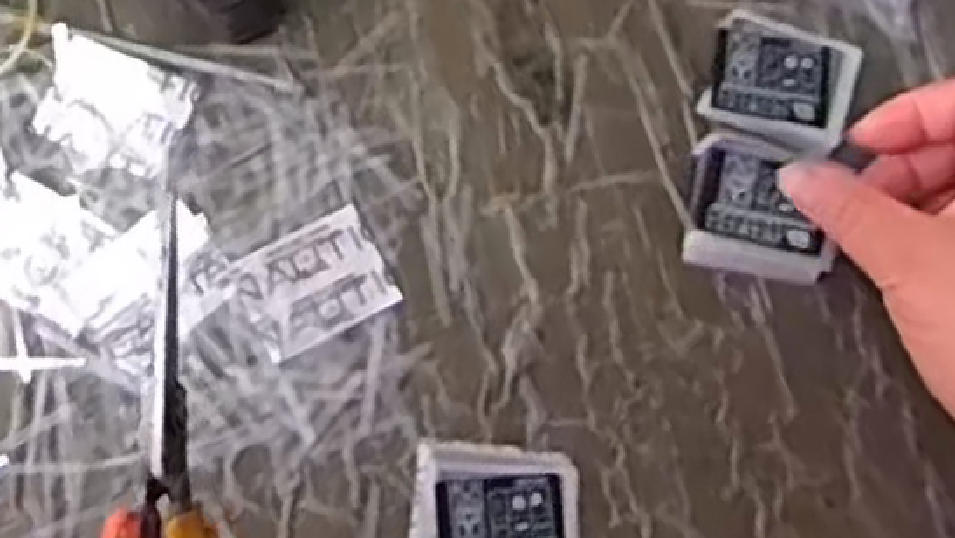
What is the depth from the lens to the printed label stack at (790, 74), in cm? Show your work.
Edge pixels: (712, 61), (851, 106)
Physical span across the view ≈ 5.1 cm
Span in pixels = √((851 − 712)² + (106 − 61)²) = 146 px
Focal length ≈ 1320 px
Distance from the camera = focal length × physical span ÷ span in pixels = 1320 × 5.1 ÷ 146 = 46.1 cm
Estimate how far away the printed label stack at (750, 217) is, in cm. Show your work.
Edge pixels: (681, 248), (836, 248)
Physical span across the view ≈ 5.2 cm
Span in pixels = 836 − 681 = 155 px
Distance from the camera = focal length × physical span ÷ span in pixels = 1320 × 5.2 ÷ 155 = 44.3 cm
